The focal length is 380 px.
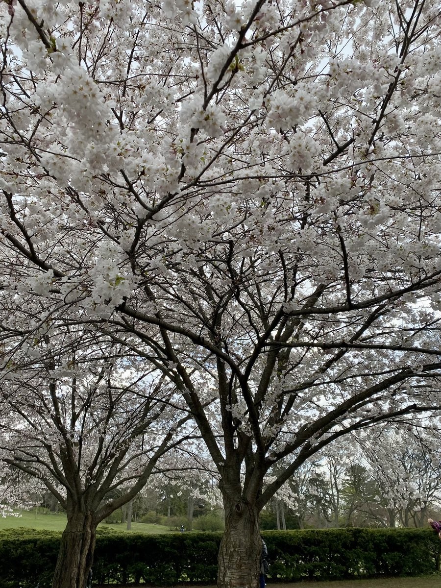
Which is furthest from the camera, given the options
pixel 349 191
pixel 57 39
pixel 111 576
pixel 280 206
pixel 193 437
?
pixel 111 576

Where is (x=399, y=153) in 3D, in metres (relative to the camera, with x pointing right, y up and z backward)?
(1.65, 1.30, -3.54)

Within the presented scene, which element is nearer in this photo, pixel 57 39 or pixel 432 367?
pixel 57 39

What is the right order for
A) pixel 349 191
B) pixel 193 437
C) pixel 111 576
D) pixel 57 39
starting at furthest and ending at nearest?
pixel 111 576 > pixel 193 437 > pixel 349 191 > pixel 57 39

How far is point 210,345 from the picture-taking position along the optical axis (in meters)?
3.58

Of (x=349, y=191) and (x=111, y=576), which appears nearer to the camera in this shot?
(x=349, y=191)

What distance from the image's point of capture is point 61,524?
2000 centimetres

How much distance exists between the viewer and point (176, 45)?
140 inches

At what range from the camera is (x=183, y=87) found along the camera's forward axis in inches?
163

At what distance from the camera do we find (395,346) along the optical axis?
10.9 ft

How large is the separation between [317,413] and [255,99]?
6132mm

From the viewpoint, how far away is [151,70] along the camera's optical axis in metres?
3.50

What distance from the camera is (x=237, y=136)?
3.37m

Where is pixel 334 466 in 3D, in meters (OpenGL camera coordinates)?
(4.99, -7.57, -16.80)

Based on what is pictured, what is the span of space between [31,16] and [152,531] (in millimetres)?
21696

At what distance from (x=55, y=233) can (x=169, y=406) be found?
4.10 m

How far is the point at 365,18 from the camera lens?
3.73 metres

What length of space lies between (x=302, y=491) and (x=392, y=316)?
654 inches

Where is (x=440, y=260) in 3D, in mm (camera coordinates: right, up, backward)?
(1731, 264, -3020)

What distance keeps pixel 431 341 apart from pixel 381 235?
185cm

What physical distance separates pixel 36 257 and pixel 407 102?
292 cm

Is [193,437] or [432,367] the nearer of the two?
[432,367]

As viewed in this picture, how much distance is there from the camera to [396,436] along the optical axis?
1048 centimetres
